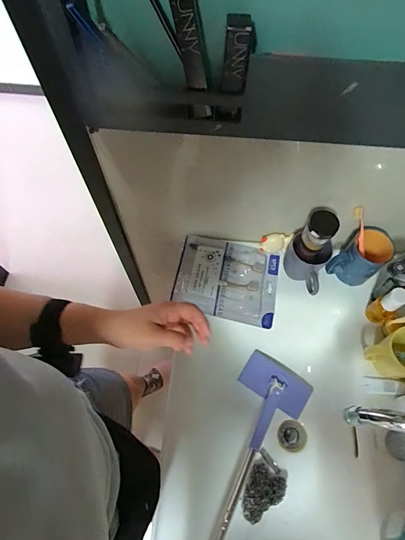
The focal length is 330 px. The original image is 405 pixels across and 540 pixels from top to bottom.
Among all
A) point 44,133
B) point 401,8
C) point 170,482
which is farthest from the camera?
point 44,133

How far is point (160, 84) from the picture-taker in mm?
354

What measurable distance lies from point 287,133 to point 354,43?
4.11 inches

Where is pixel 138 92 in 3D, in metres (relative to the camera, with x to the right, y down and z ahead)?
(-0.070, -0.194, 0.361)

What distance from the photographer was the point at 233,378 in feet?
2.50

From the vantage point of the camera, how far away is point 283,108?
363 mm

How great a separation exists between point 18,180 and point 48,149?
30.3 centimetres

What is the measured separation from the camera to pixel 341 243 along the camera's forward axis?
0.75 m

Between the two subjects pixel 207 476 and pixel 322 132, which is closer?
pixel 322 132

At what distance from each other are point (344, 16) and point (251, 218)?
0.44 metres

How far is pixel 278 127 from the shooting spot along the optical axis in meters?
0.39

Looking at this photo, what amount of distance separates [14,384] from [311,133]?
0.41 meters

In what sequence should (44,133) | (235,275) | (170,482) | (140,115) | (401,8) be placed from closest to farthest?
(401,8)
(140,115)
(170,482)
(235,275)
(44,133)

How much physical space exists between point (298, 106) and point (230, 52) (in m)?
0.10

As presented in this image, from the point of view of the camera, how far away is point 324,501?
640 millimetres

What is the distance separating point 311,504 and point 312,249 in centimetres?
49.8

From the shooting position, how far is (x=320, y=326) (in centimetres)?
75.9

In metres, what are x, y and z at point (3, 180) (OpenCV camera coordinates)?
(-1.268, -0.571, 2.113)

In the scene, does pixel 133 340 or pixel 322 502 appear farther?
pixel 322 502

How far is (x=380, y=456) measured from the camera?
2.085ft

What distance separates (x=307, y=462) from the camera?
0.70m

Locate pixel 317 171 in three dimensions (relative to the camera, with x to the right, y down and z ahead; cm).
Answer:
(22.3, -19.0, 63.9)
